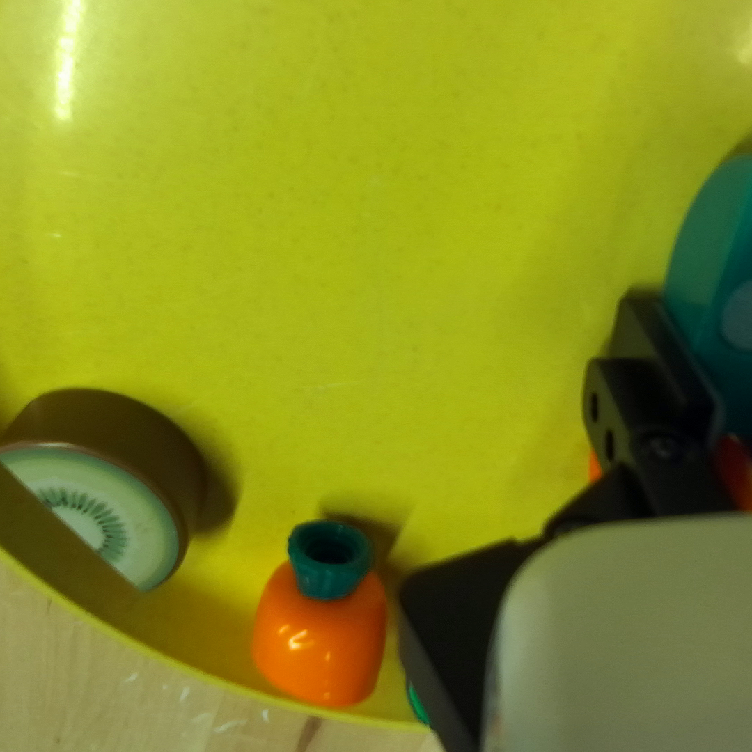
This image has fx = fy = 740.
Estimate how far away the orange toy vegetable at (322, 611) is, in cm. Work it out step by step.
True size ≈ 4.3 cm
Opposite edges: (309, 701), (336, 522)
Apparent size = sqrt((336 - 309)^2 + (701 - 522)^2) = 181 px
Depth = focal length * true size / apparent size = 740 * 4.3 / 181 = 17.6 cm
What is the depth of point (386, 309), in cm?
15.9
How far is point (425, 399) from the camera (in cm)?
17.1
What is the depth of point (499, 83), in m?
0.133
